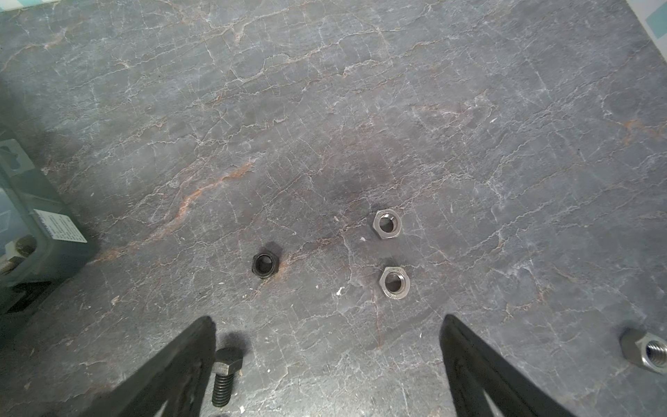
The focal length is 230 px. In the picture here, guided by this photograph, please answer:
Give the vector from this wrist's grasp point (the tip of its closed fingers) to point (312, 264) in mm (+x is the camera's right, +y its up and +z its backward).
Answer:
(-13, -4, -115)

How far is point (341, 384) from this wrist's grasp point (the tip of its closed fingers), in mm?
126

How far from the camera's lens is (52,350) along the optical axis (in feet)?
0.662

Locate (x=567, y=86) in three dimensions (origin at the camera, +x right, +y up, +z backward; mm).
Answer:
(249, 110, -242)

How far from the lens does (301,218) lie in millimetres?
220

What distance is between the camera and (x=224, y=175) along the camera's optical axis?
23.5cm

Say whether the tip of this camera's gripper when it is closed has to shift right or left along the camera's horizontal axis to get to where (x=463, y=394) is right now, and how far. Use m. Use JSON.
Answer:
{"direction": "right", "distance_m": 0.048}

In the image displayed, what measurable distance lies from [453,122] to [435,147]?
0.107 feet

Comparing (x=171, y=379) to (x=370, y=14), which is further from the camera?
(x=370, y=14)

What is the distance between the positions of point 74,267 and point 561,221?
1.430ft

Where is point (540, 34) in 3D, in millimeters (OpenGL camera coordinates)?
(238, 172, -260)

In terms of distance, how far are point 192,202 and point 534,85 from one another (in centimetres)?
36.8

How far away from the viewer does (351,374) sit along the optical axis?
0.186m

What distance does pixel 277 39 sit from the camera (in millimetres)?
276

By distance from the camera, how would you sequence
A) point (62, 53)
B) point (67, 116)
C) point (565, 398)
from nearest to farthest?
1. point (565, 398)
2. point (67, 116)
3. point (62, 53)

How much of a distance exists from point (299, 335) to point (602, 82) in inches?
14.98

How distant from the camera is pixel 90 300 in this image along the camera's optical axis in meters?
0.211

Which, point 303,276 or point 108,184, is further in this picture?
point 108,184

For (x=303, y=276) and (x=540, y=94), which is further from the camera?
(x=540, y=94)

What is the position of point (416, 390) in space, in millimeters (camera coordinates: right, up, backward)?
(69, -139, -181)

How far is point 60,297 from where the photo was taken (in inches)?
8.39

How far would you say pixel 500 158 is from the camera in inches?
8.88

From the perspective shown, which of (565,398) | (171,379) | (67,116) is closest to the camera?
(171,379)

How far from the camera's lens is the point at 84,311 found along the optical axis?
0.686 feet

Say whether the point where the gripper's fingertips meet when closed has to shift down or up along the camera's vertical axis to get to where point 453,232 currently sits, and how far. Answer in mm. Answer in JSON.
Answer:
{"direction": "up", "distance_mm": 22}

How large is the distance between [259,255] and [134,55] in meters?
0.282

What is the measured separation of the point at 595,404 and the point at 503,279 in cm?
9.7
